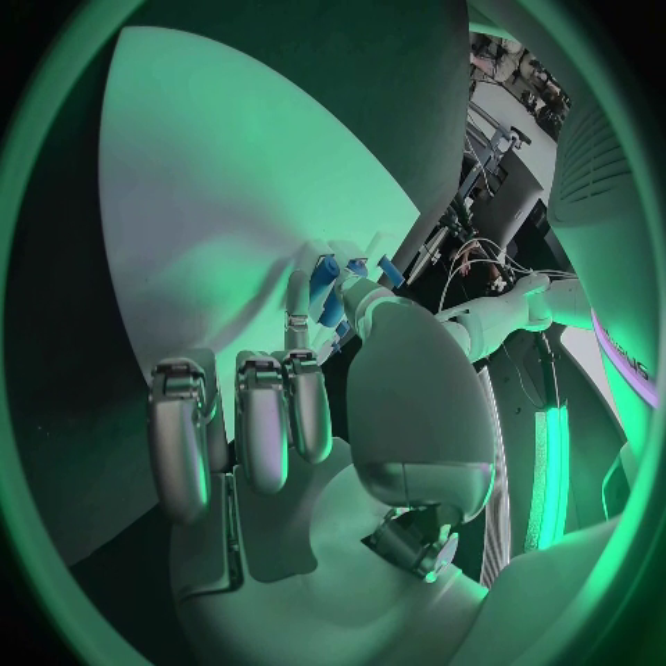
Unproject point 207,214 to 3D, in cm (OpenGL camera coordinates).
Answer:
(-4.9, 3.9, -6.1)

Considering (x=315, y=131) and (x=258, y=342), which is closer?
(x=315, y=131)

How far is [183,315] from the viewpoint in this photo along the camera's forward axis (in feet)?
0.265

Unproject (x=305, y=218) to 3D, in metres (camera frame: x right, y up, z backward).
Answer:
(-0.014, 0.057, -0.109)

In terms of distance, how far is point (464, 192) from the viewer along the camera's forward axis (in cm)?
90.8

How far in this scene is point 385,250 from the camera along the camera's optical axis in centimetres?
25.5

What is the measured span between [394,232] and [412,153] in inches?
4.43

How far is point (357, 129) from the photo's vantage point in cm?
8.5

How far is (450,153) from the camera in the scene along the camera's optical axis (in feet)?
0.733

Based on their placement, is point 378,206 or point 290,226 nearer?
point 290,226

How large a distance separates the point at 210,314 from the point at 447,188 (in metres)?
0.543

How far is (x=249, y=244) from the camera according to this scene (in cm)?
8.9

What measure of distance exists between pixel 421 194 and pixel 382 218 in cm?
13.4

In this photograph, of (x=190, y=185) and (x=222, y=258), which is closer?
(x=190, y=185)

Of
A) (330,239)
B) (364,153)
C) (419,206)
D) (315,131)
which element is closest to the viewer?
(315,131)

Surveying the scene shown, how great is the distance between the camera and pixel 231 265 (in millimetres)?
88

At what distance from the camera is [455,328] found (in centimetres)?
34.2

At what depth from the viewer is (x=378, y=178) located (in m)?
0.134

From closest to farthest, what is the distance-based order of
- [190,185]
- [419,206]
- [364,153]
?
[190,185]
[364,153]
[419,206]

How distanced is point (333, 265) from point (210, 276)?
0.079m

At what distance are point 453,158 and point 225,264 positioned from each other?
0.412 m

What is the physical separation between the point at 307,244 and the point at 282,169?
0.178ft

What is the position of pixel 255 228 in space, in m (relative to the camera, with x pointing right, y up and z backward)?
(-0.037, 0.043, -0.086)
